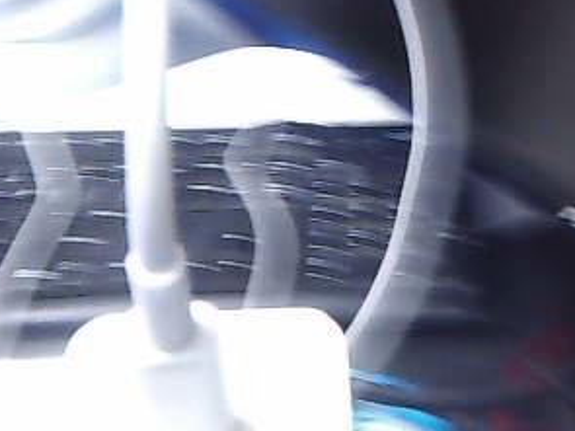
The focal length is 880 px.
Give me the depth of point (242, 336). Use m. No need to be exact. 0.10
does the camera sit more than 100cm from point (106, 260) No
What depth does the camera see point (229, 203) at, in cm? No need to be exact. 48
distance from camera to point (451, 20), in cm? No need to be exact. 32
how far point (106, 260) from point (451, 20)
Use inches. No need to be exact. 9
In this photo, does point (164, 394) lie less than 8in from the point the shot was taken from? Yes
